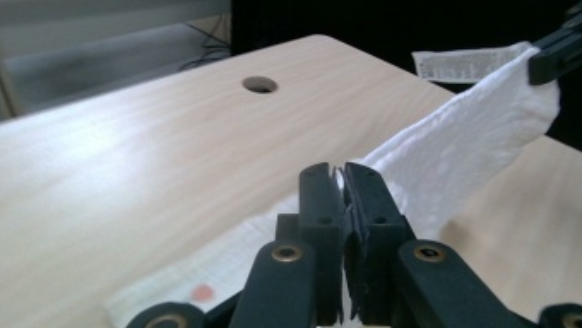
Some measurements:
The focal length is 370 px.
The table at (110, 163) is how far from the printed label at (456, 62)? Reply in plain English.
=> The distance from the printed label at (456, 62) to the table at (110, 163) is 32.2 cm.
If I'm looking through this camera, how far away is the printed label at (456, 62)? Reply in plain English.
=> The camera is separated from the printed label at (456, 62) by 30.1 cm.
what is distance of the table at (110, 163) to the camera
Reply in plain English.
=> In camera coordinates, the table at (110, 163) has a depth of 35.6 cm.
Estimate how far from the lens pixel (207, 125) is. Reply in plain English.
=> Along the camera's viewing axis, pixel (207, 125) is 42.6 cm out.
Measure how far pixel (207, 125) and pixel (444, 36) are from each other. Reply in plain English.
=> A string stretched from pixel (207, 125) to pixel (444, 36) would measure 93.8 cm.
